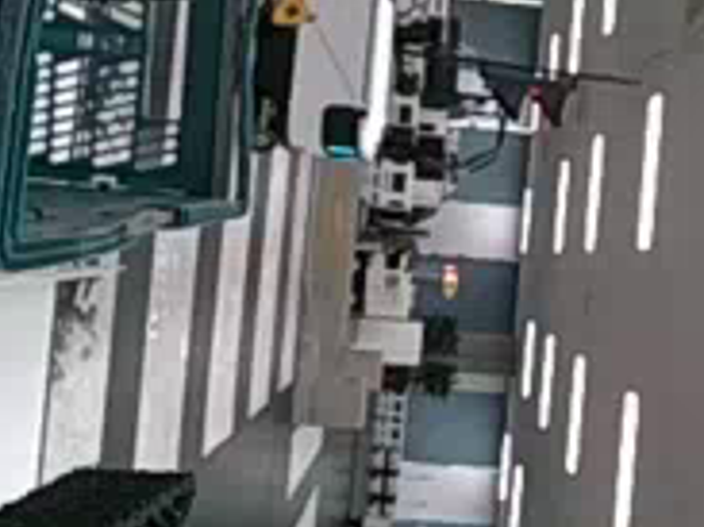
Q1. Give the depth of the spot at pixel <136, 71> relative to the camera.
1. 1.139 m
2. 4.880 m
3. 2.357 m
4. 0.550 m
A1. 4. 0.550 m

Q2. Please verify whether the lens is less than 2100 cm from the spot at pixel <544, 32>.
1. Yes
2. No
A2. 1. Yes

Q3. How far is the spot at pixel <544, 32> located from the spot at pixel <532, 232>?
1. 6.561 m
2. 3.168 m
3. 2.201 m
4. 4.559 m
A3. 2. 3.168 m

